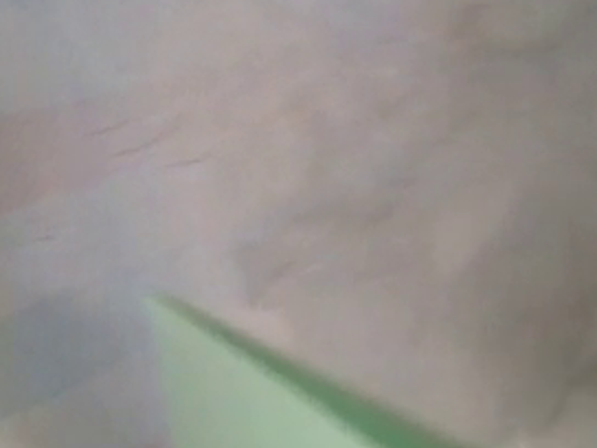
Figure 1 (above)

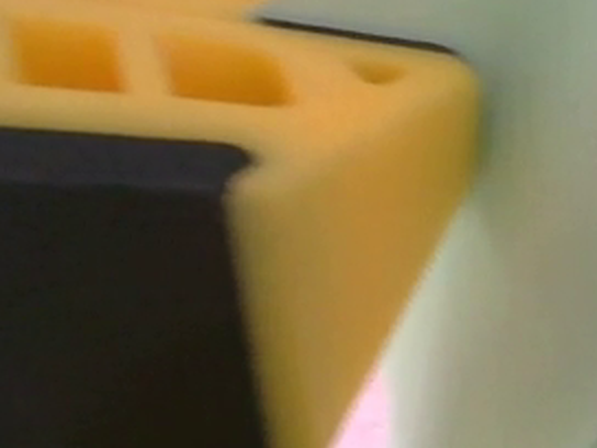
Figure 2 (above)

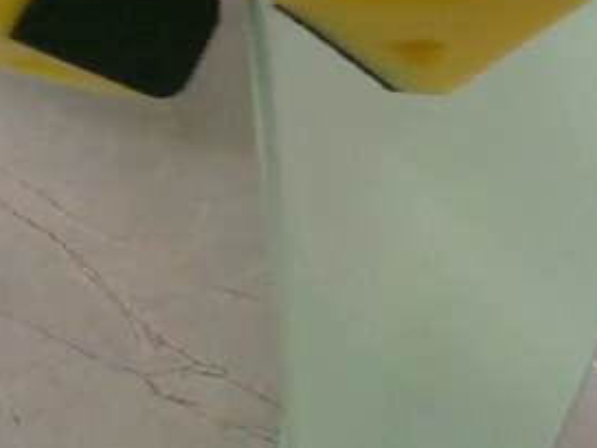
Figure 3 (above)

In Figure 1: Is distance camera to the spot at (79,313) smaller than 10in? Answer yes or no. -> Yes.
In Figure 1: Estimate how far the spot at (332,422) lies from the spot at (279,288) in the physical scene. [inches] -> It's about 0.9in.
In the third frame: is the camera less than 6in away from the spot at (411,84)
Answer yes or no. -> Yes.
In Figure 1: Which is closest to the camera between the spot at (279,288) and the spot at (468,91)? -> The spot at (468,91) is closer.
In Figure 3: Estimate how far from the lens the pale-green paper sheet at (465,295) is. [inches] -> Close to 5.2in.
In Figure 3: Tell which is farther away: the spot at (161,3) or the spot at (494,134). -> It's the spot at (494,134).
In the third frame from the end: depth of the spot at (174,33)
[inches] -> It's roughly 5.2in from the lens.
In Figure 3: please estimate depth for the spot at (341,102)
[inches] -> 5.6in from the camera.
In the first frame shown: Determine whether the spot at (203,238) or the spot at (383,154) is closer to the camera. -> That's the spot at (383,154).
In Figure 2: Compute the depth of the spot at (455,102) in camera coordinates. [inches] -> The spot at (455,102) sits about 3.1in away.
